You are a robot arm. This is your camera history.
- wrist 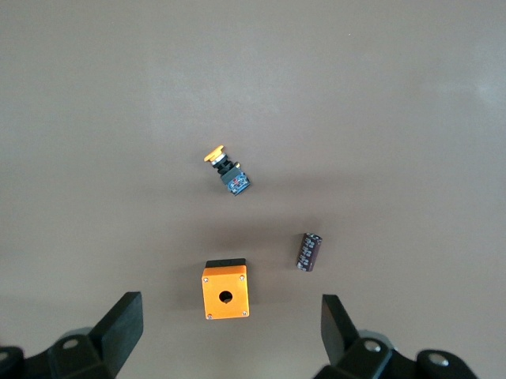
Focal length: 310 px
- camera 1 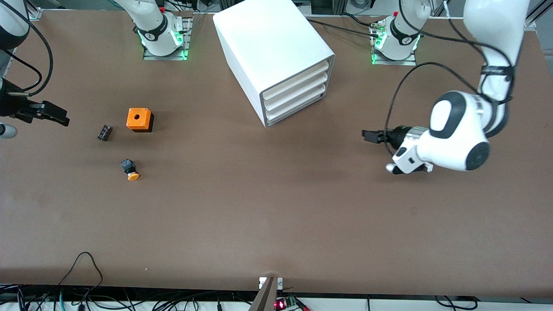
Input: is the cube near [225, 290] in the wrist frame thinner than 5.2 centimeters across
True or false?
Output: False.
